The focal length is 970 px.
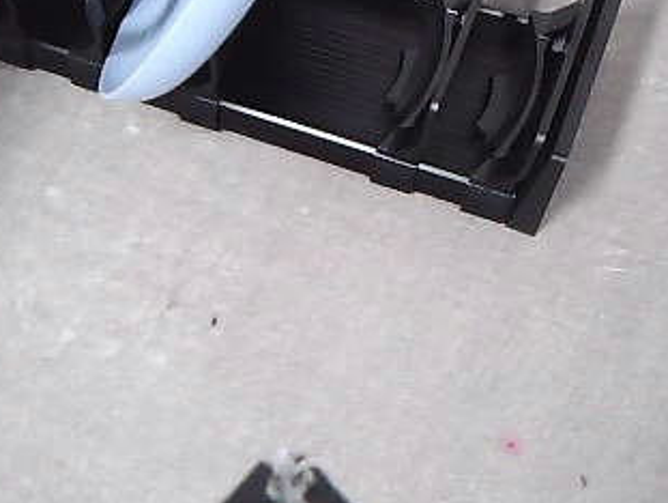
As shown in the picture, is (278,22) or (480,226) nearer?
(480,226)

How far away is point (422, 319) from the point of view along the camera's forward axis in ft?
1.622

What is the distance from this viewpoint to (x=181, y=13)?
1.268 feet

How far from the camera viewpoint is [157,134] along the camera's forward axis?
21.02 inches

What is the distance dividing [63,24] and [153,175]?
0.097 metres

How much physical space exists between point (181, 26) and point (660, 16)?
302 millimetres

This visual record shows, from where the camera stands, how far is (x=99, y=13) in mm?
482

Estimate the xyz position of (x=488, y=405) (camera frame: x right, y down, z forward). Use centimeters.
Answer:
(7.6, 7.6, 47.8)

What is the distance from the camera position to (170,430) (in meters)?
0.471

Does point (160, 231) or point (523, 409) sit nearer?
point (523, 409)

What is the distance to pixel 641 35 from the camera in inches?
21.97

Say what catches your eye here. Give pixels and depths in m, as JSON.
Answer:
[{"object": "rack", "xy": [340, 54], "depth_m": 0.543}]

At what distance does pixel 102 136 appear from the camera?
53.3cm

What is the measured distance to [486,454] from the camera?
18.43 inches

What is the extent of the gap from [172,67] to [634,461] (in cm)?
28.3

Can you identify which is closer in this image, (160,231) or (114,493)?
(114,493)

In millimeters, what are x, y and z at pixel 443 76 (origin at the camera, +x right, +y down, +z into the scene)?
(51, -81, 458)

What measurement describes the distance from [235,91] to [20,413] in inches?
8.08
